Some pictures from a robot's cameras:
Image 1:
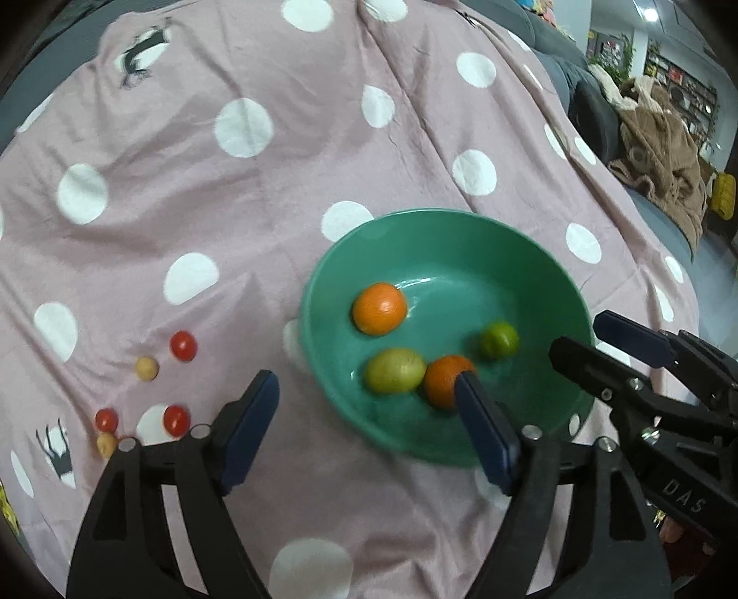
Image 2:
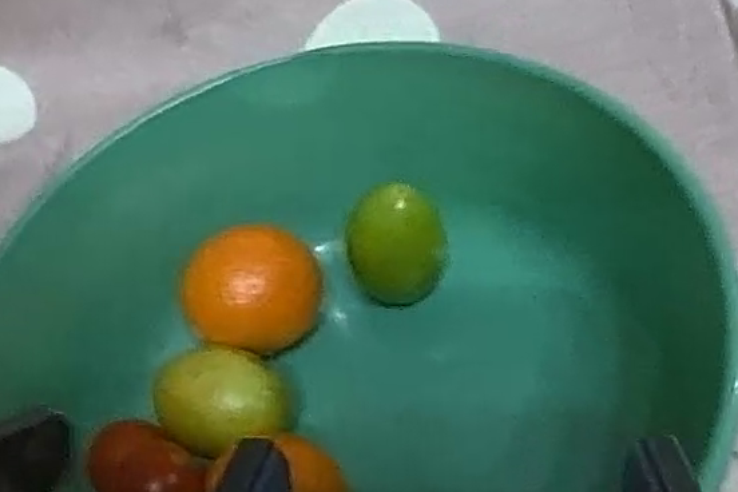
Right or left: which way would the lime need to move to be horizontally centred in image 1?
left
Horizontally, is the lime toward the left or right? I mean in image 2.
left
